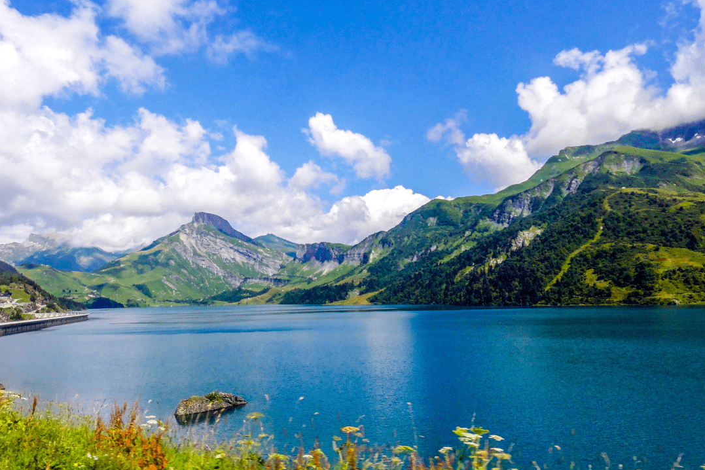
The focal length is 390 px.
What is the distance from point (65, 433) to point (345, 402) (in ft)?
118

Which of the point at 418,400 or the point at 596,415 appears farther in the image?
the point at 418,400

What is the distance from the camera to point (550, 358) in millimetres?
64852

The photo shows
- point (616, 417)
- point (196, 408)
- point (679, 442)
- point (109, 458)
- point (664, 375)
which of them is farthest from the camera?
point (664, 375)

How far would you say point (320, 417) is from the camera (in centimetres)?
3786

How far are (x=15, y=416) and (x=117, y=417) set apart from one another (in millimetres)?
3288

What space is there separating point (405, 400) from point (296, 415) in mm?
12133

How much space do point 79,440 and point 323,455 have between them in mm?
6001

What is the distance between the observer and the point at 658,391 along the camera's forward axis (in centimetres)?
4224

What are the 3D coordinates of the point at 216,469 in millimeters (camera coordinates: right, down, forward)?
(-2999, 5182, 8459)

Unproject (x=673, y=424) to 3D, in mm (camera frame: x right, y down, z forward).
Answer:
(26737, 15914, 32345)

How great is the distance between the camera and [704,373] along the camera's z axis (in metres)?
49.3

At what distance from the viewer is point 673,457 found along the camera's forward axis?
25.7 meters

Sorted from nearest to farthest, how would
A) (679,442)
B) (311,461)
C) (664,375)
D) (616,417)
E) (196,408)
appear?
(311,461) < (679,442) < (616,417) < (196,408) < (664,375)

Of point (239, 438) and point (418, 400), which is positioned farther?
point (418, 400)

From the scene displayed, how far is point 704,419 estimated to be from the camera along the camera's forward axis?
33.3m

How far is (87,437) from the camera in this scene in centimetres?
966

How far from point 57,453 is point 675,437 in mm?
39135

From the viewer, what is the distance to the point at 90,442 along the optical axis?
9.41 metres

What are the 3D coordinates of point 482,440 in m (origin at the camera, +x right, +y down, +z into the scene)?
(9.55, 15.23, 28.40)

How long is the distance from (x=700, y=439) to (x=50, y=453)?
4018 cm

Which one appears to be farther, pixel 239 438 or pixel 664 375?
pixel 664 375

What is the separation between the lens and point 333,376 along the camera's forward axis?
56.7 meters
